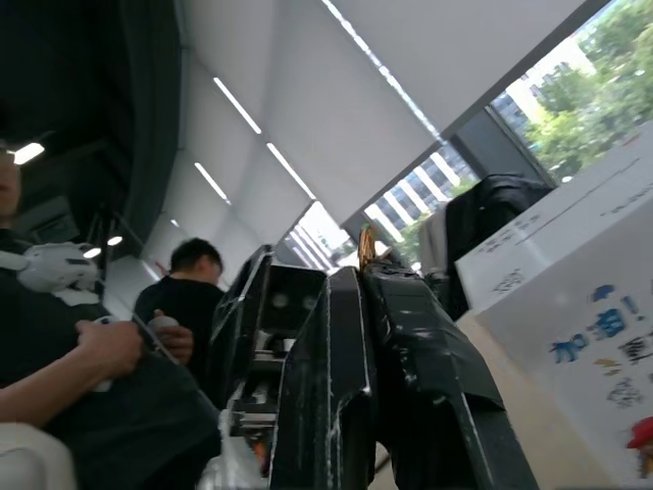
How far does the spot at pixel [57, 268] lie from the point of view of this shot? No need to be exact.
70 cm.
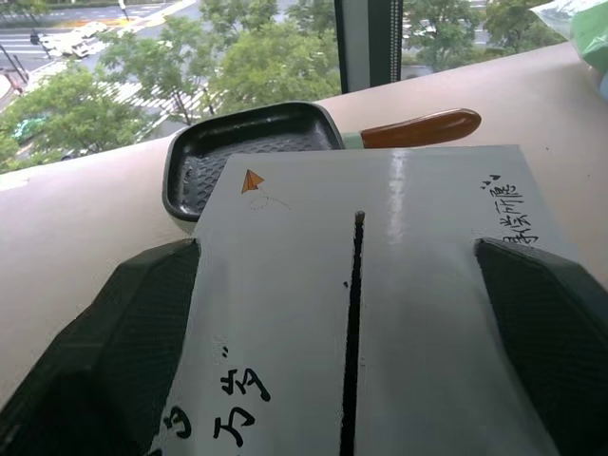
How far does the spot at pixel [333, 395] lie from the point of view of this shot? No need to be exact.
8 cm.
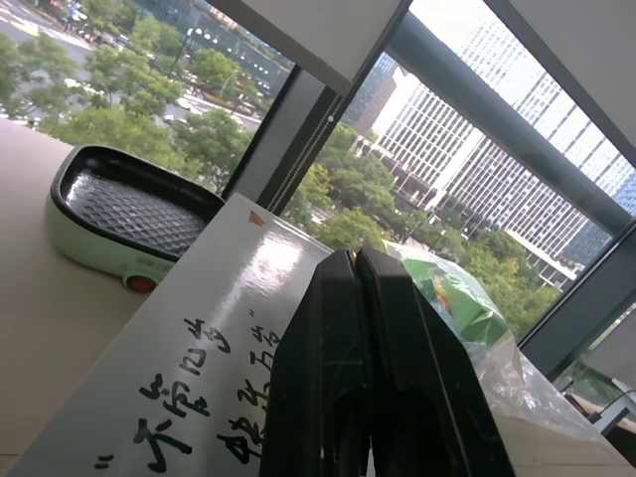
How far does the spot at pixel [492, 364] lie from the point of view of this shot? No need to be exact.
44 cm.
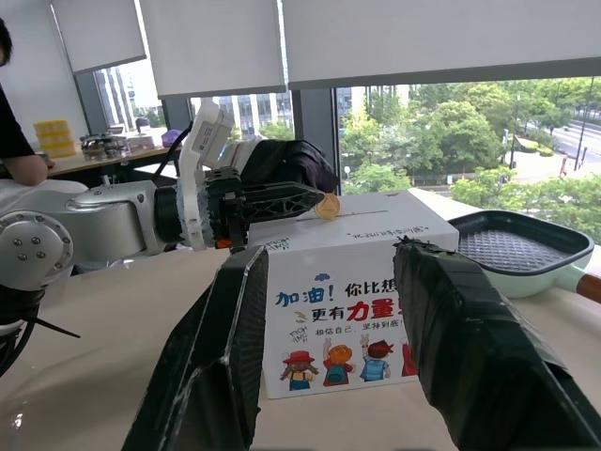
How far does the spot at pixel [22, 220] lie from the point of view of this shot? No need to be exact.
26 cm.
